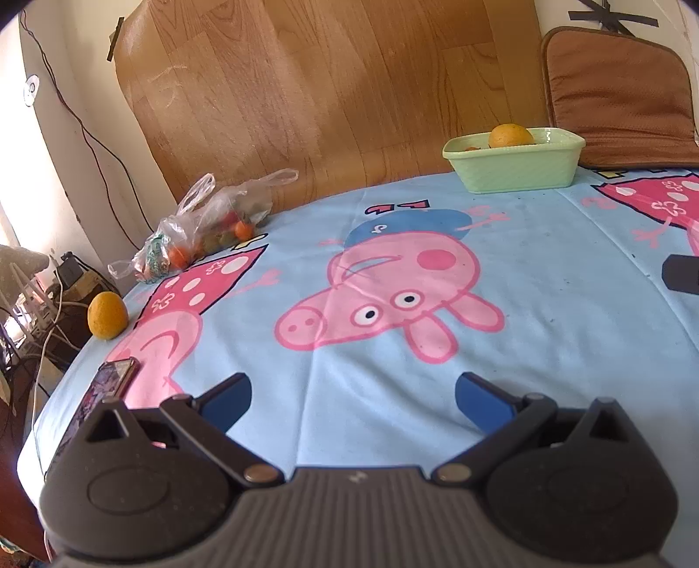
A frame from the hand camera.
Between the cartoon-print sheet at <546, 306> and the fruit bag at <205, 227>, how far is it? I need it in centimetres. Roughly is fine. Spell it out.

Forty-four centimetres.

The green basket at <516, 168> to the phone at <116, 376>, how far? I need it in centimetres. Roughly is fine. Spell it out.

Forty-five centimetres.

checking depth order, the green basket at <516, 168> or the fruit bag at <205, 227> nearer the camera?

The green basket.

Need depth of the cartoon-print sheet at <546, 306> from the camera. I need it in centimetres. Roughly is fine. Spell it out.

Seventeen centimetres.

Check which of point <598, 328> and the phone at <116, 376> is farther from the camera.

The phone at <116, 376>.

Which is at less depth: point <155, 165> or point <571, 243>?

Point <571, 243>.

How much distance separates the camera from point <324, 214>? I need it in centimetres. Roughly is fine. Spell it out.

Forty-two centimetres.

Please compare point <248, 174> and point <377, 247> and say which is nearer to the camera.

Point <377, 247>.

